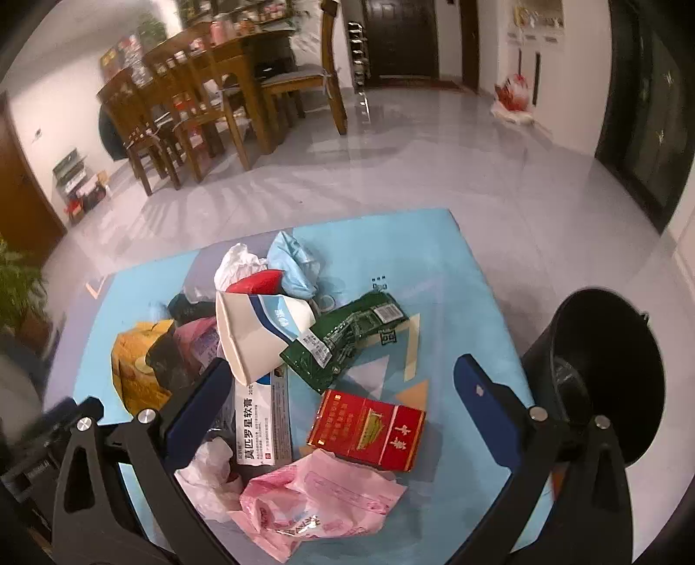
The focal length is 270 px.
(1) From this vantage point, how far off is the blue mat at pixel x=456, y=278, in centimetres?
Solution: The camera is 30.6 cm from the blue mat at pixel x=456, y=278.
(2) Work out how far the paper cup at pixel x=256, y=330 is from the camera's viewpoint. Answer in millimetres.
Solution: I'd say 223 mm.
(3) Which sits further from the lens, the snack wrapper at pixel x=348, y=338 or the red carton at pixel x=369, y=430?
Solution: The snack wrapper sits farther back.
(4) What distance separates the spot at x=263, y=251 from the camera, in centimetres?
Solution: 38.2 cm, roughly.
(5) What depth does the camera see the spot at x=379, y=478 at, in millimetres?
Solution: It's roughly 162 mm from the lens.
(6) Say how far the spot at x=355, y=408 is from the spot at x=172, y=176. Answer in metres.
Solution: Around 1.764 m.
